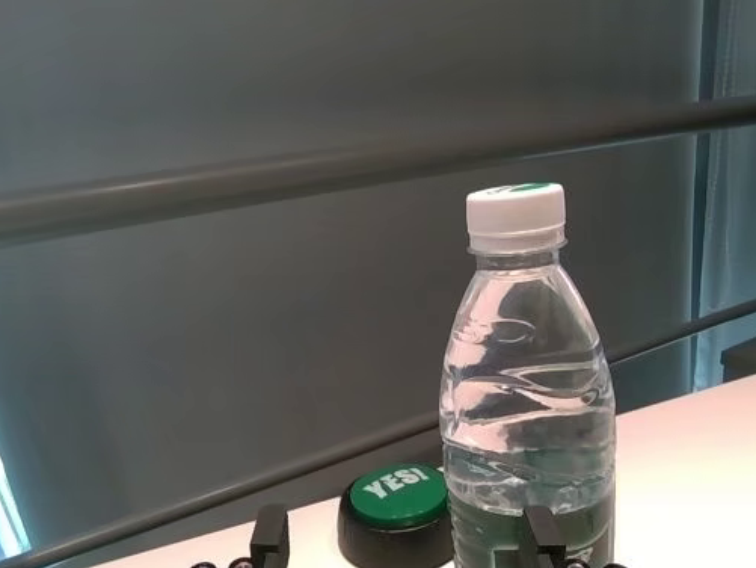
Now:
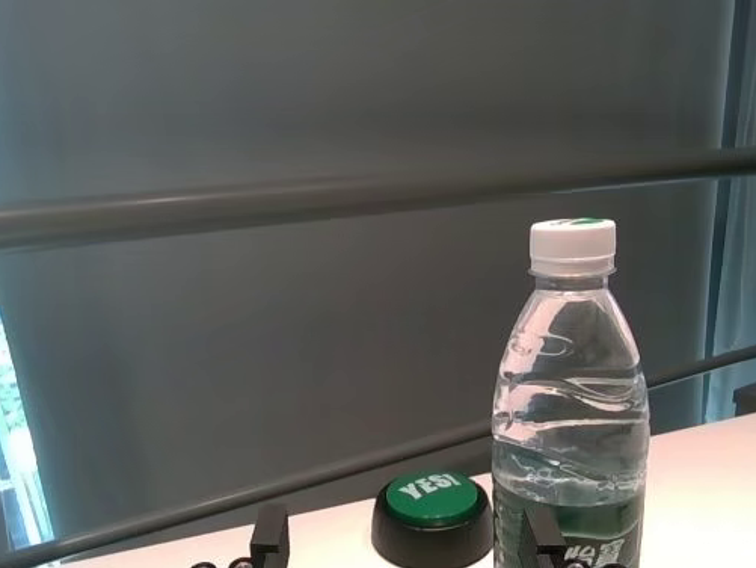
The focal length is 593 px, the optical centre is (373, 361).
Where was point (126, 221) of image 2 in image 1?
[65, 214]
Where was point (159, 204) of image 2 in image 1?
[100, 194]
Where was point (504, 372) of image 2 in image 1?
[449, 365]
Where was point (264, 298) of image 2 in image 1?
[232, 286]
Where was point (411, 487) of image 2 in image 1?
[376, 485]
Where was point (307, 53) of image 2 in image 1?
[257, 24]
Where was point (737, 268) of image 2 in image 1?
[720, 225]
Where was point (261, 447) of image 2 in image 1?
[241, 440]
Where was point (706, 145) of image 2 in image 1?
[683, 99]
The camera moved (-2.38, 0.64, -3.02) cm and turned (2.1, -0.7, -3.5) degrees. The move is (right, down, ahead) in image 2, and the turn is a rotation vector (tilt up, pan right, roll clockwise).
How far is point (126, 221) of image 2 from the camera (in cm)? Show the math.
In image 1: (65, 214)
Lens distortion: small
Corrected for the turn = (65, 214) rotated by (-2.1, 0.7, 3.5) degrees = (86, 220)
Parallax in x = 86 - 126 = -40 px
Pixels from centre = 86 - 373 = -287 px
Depth = (focal length * move right - pixels from centre * move ahead) / parallax = (593 * (-2.38) - (-287) * (-3.02)) / (-40) = (-1411.34 - 866.74) / (-40) = -2278.08 / (-40) = 57.0 cm
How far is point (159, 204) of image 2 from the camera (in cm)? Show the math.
In image 1: (100, 194)
Lens distortion: small
Corrected for the turn = (100, 194) rotated by (-2.1, 0.7, 3.5) degrees = (121, 202)
Parallax in x = 121 - 159 = -38 px
Pixels from centre = 121 - 373 = -252 px
Depth = (focal length * move right - pixels from centre * move ahead) / parallax = (593 * (-2.38) - (-252) * (-3.02)) / (-38) = (-1411.34 - 761.04) / (-38) = -2172.38 / (-38) = 57.2 cm
